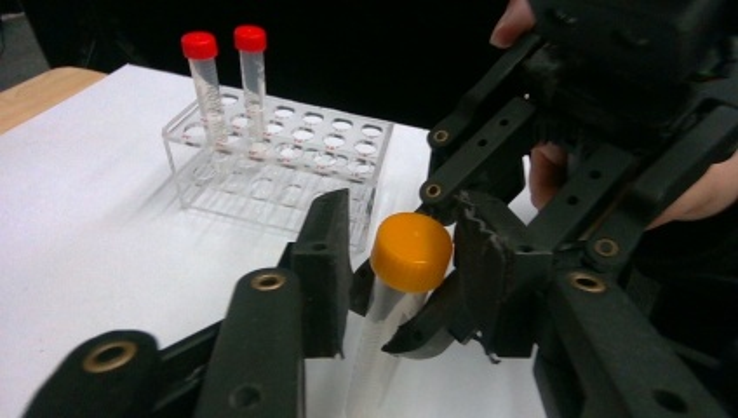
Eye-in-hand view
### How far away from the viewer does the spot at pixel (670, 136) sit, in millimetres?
109 mm

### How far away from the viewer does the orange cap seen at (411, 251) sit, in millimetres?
97 mm

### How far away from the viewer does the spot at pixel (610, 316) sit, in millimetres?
58 mm

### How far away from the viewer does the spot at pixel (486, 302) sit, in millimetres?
78 mm

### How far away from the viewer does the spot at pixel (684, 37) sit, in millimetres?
94 mm

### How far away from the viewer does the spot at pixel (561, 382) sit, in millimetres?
65 mm

